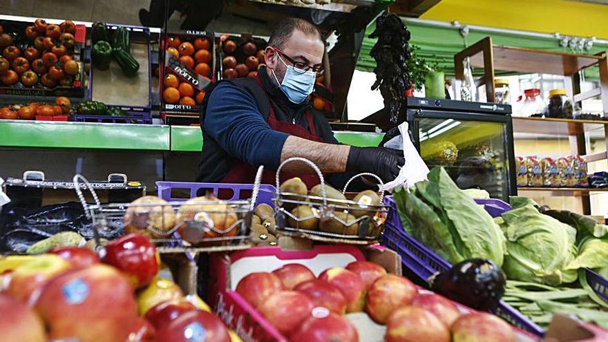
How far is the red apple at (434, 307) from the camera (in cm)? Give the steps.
Endpoints: (417, 294), (456, 318)
Actual size ≈ 10.0 cm
Apparent size = √((456 - 417)² + (318 - 294)²) = 46 px
Focal length ≈ 470 px
Depth = focal length × actual size / apparent size = 470 × 10.0 / 46 = 102.2 cm
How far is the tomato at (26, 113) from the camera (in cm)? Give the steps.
Endpoints: (17, 112), (35, 112)
Actual size ≈ 12.8 cm
Apparent size = 35 - 17 = 18 px
Depth = focal length × actual size / apparent size = 470 × 12.8 / 18 = 334.2 cm
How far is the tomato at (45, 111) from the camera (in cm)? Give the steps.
Endpoints: (36, 110), (54, 110)
Actual size ≈ 12.7 cm
Apparent size = 54 - 36 = 18 px
Depth = focal length × actual size / apparent size = 470 × 12.7 / 18 = 331.6 cm
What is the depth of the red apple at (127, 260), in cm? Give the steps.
Endpoints: (109, 242), (153, 278)
Actual size ≈ 11.5 cm
Apparent size = √((153 - 109)² + (278 - 242)²) = 57 px
Depth = focal length × actual size / apparent size = 470 × 11.5 / 57 = 94.8 cm
